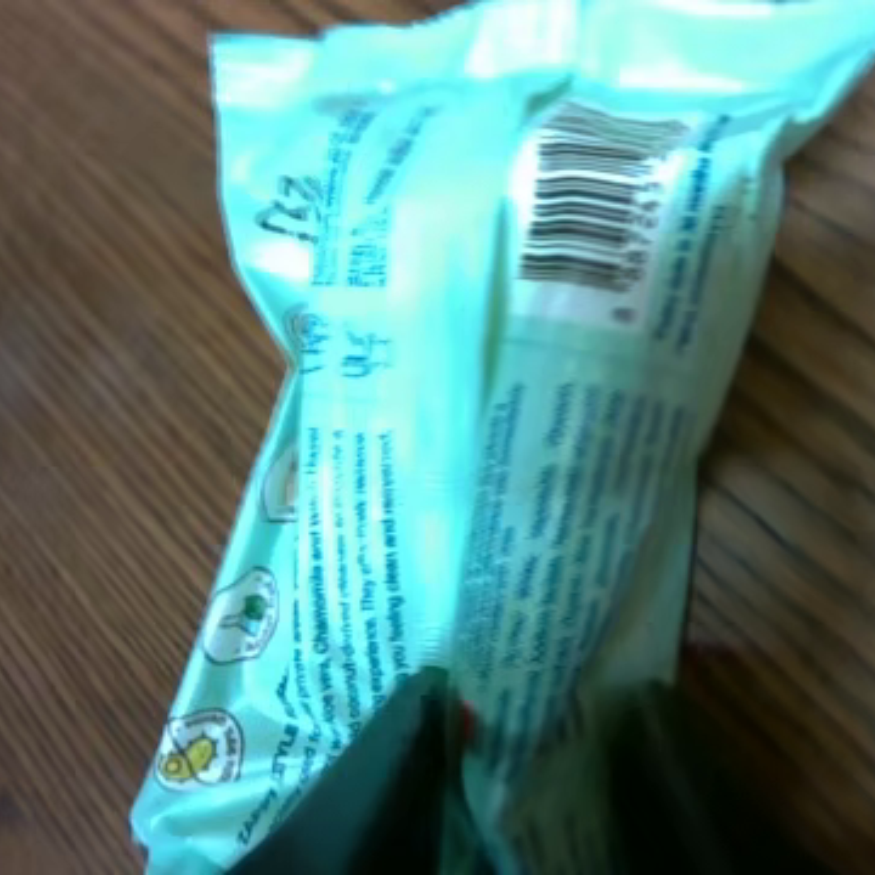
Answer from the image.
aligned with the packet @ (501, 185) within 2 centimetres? No
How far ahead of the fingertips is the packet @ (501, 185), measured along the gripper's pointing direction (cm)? 1.3 centimetres
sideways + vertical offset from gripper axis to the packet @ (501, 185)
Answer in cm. 0.3 centimetres left; 6.1 centimetres up
